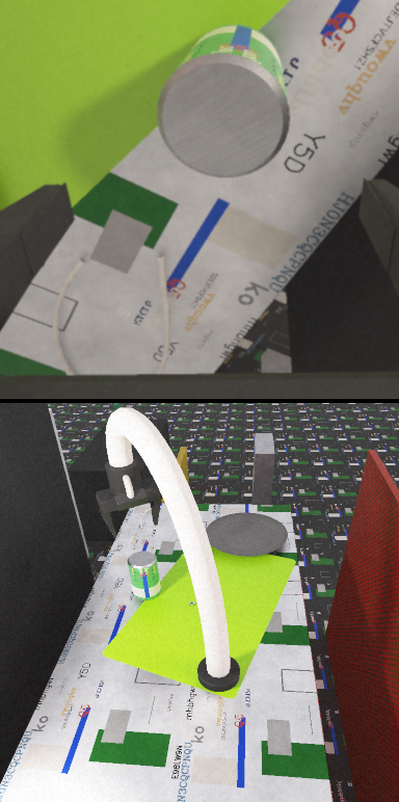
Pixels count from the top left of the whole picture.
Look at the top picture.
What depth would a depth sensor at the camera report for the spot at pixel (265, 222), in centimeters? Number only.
37.1
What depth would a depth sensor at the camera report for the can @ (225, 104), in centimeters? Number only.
19.6
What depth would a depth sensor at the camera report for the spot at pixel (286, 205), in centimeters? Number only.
35.7
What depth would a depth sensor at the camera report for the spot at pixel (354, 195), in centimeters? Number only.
34.1
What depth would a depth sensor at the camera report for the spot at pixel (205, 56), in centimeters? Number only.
18.7
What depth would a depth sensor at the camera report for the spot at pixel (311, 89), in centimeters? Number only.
29.1
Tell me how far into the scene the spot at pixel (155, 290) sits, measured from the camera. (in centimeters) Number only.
44.3
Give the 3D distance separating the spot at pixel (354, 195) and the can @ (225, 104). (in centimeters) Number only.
20.0
